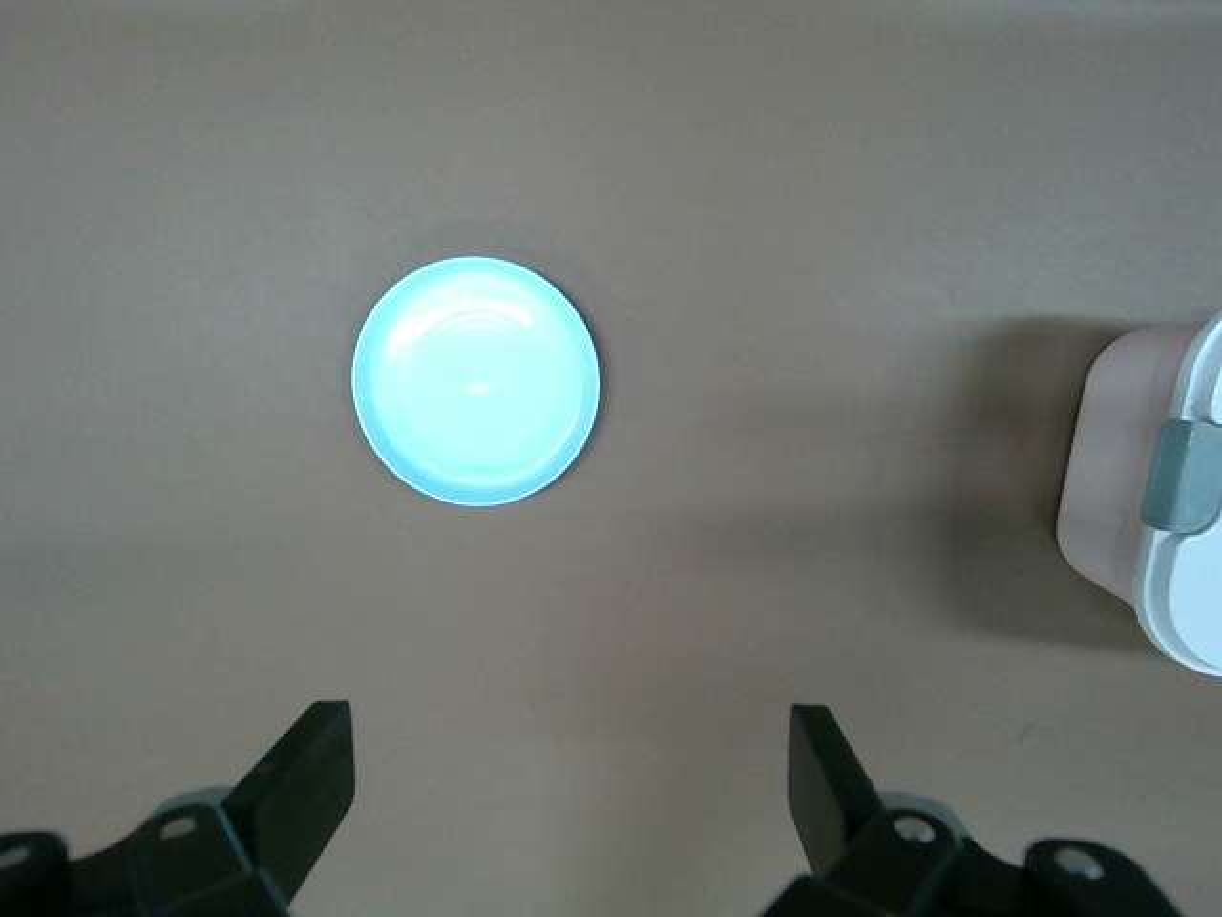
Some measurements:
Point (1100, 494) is 7 cm above the table.
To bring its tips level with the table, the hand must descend 42 cm.
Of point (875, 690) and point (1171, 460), point (875, 690) is lower.
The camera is 57 cm above the table.
